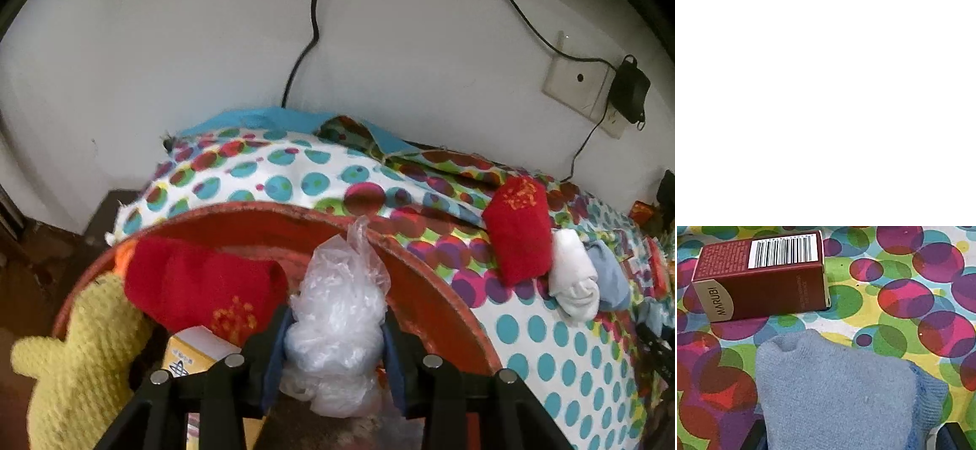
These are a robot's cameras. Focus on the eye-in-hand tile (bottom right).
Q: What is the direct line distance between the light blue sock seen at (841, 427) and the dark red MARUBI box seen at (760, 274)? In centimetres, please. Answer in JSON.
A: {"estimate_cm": 8.3}
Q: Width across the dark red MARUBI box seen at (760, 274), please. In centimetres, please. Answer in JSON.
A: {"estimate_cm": 3.8}
